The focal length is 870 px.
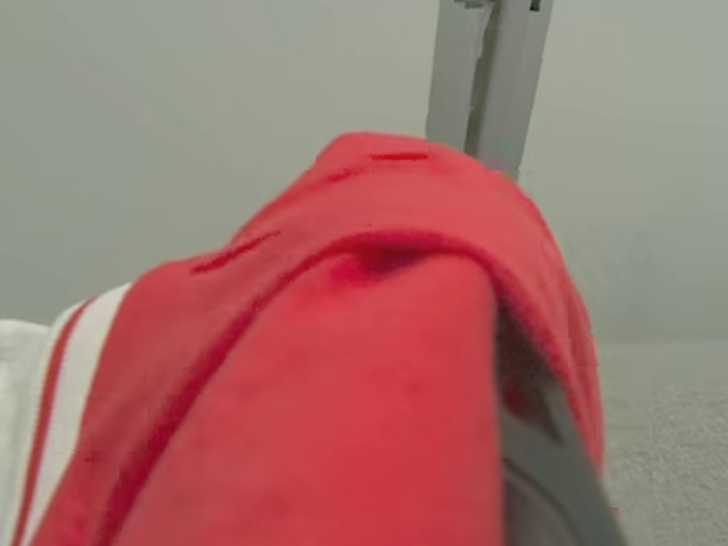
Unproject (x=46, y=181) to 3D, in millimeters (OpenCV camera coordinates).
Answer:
(-232, -67, 654)

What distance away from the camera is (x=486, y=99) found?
664 millimetres

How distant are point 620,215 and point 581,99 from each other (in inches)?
4.46

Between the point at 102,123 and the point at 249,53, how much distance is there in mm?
119

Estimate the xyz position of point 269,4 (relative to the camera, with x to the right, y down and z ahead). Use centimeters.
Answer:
(-6.4, -18.7, 61.0)

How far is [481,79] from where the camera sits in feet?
2.17

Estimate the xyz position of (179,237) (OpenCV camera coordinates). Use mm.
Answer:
(-141, -27, 681)

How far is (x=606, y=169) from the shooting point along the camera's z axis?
0.70 metres

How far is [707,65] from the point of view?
0.66 meters

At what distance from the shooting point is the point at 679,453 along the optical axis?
1.204ft

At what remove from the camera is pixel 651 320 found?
77.9cm

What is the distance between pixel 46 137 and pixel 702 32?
1.624 ft

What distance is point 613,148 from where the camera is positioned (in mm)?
689

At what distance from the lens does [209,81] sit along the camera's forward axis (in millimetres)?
630

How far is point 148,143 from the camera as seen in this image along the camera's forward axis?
0.65 metres
